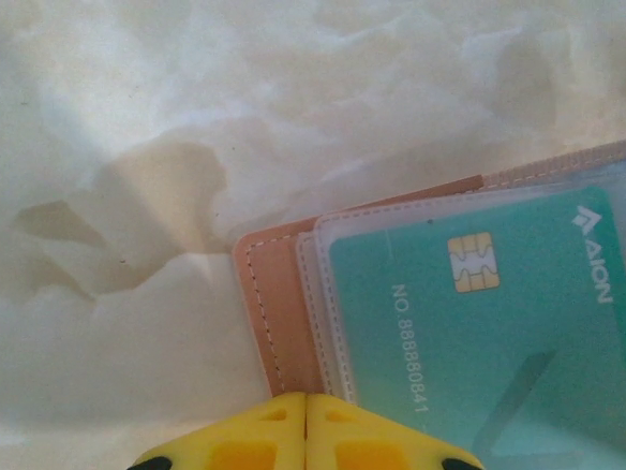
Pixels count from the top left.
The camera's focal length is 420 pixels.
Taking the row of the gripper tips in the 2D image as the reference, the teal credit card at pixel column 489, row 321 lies above it.
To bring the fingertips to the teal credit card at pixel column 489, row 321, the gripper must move 3.7cm right, 2.4cm up and 0.2cm forward.
